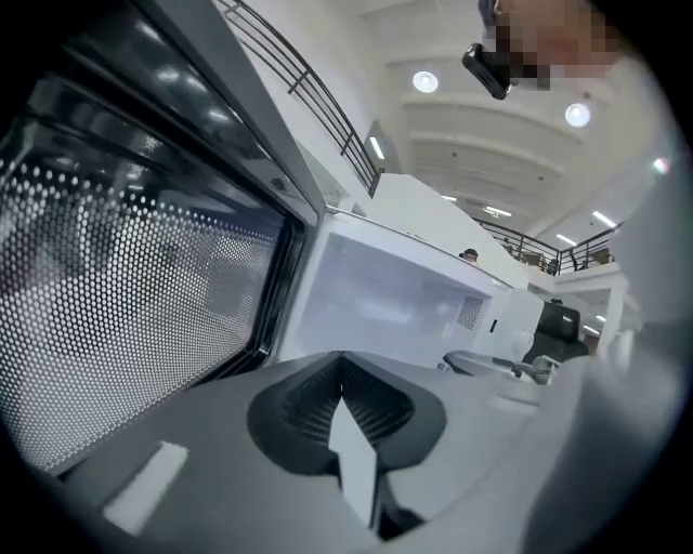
point (470,331) observed depth - 23.5 cm
depth reading for point (377,388) - 7.1 cm
point (384,365) z distance from camera - 8.3 cm
point (393,253) depth value - 20.8 cm
camera depth of point (273,346) - 17.5 cm
point (256,144) range from camera - 5.5 cm
point (256,144) distance from point (393,253) - 18.8 cm
depth reading for point (418,380) - 6.5 cm
